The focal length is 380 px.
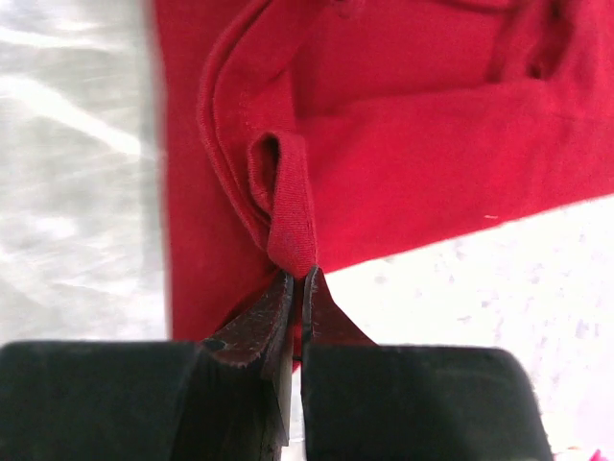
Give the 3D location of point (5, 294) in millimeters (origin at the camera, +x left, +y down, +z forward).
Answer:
(151, 32, 182)

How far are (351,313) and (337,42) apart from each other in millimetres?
182

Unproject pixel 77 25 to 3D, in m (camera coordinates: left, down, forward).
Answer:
(0.103, -0.088, 0.161)

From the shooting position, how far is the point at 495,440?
0.029 metres

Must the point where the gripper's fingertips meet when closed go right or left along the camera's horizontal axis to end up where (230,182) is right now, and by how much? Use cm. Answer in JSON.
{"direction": "left", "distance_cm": 3.3}

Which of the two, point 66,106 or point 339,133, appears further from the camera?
point 339,133

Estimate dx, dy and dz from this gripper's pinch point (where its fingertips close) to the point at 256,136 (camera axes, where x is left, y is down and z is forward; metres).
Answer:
(0.020, -0.059, 0.016)

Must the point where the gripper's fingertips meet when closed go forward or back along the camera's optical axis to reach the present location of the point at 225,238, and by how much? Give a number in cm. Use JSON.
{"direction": "forward", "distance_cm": 4.9}

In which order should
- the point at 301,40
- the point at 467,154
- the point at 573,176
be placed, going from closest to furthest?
the point at 301,40 < the point at 467,154 < the point at 573,176

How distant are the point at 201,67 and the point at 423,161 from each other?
0.503 feet

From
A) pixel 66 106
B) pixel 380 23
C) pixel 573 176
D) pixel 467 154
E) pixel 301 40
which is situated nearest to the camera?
pixel 66 106

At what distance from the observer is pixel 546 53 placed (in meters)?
0.272

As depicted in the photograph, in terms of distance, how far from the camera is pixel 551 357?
436 mm

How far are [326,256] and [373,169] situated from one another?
0.211ft

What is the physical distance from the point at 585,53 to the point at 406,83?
155mm

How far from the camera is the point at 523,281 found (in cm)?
36.3

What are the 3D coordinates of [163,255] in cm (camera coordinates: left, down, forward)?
(8.4, 1.5, 20.8)

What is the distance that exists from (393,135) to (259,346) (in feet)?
0.645

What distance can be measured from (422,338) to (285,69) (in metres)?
0.245

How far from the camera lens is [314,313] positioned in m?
0.096

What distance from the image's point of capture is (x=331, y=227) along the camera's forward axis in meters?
0.241

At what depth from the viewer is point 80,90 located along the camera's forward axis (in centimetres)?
16.9

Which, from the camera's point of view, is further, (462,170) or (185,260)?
(462,170)

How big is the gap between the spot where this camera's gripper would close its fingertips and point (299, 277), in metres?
0.017

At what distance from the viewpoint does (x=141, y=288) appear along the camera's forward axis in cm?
20.9

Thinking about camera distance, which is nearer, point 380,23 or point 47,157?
point 47,157

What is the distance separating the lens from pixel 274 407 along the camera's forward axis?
64mm
